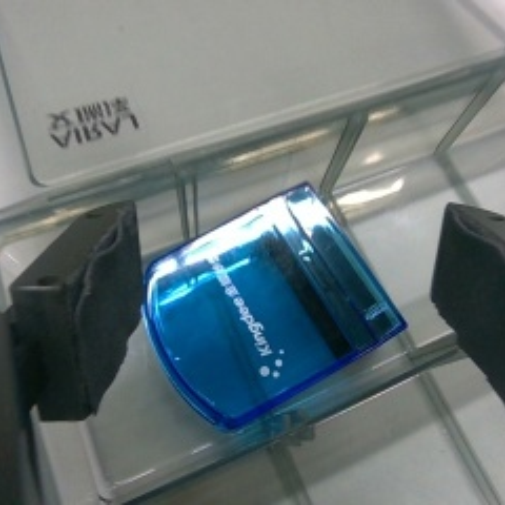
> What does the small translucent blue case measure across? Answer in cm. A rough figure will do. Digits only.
6
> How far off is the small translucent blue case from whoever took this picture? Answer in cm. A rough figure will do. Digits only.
12
